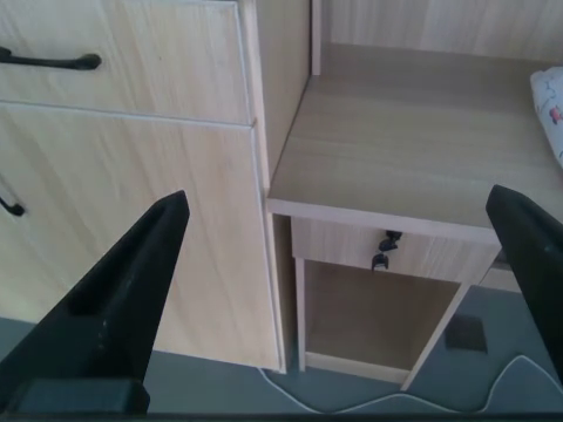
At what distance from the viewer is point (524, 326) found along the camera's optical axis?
1.000 meters

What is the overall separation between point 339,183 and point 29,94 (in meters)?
0.368

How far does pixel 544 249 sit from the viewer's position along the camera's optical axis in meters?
0.097

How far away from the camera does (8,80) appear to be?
42.4cm

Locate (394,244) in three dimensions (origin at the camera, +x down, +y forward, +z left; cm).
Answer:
(4.5, 48.2, -14.7)

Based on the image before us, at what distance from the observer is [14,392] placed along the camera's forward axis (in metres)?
0.067

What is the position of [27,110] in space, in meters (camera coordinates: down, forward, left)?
(-0.114, 0.448, 0.289)

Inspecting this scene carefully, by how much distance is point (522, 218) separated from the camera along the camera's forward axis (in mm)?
109

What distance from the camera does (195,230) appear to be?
0.549 metres

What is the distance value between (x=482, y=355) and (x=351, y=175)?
2.513ft

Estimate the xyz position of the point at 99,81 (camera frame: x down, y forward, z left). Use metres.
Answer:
(-0.132, 0.399, 0.186)

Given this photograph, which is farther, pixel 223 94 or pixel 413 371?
pixel 413 371

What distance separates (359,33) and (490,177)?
1.259 ft

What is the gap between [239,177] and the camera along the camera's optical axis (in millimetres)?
458

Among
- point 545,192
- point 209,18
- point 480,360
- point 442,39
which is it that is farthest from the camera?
point 480,360

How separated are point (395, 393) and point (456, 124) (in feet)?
2.245

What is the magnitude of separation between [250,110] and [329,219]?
16.6cm

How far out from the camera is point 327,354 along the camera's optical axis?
875 mm

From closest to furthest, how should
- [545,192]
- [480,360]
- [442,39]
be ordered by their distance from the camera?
[545,192]
[442,39]
[480,360]

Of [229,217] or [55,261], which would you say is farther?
[55,261]

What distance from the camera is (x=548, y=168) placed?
49.1cm

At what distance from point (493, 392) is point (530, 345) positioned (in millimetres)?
179
